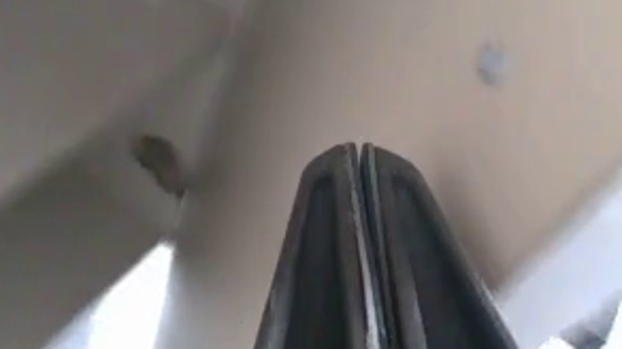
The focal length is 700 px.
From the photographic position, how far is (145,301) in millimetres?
792

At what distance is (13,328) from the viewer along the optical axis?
61.7 centimetres

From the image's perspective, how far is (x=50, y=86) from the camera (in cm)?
44.4

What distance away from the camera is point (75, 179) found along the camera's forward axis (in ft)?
2.392

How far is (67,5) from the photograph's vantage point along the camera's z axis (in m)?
0.496

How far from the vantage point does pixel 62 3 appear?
0.495 metres

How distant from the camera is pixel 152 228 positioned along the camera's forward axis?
0.713 meters

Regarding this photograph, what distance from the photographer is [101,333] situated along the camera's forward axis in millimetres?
755

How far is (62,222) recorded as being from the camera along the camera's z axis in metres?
0.691
